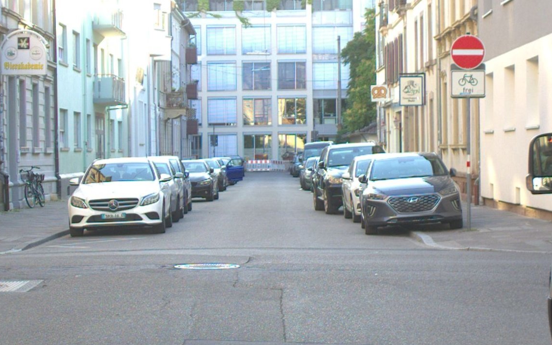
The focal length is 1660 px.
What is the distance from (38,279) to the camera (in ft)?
60.2

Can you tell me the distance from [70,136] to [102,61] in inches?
423

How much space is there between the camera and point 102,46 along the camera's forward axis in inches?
2427

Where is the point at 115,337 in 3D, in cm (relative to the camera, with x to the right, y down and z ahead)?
(-124, 127, 1278)

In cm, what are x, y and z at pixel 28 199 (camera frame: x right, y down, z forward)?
(-641, 68, 4287)

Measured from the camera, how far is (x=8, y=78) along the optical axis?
40224 mm

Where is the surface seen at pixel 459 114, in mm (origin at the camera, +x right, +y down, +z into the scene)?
(5579, -1761, 50862)

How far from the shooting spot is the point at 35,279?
60.4 ft

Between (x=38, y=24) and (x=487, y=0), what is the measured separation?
39.7 feet

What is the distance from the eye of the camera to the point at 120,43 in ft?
219

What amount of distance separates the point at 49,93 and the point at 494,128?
1308 centimetres

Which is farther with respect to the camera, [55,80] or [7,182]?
[55,80]

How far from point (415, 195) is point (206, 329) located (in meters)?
16.8

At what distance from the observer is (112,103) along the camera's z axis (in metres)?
63.7

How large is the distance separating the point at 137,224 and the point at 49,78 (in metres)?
17.1

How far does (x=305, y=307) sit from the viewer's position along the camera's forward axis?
15078 millimetres

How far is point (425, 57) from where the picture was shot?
202 ft

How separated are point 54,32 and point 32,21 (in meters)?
4.74

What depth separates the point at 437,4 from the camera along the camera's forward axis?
57682mm
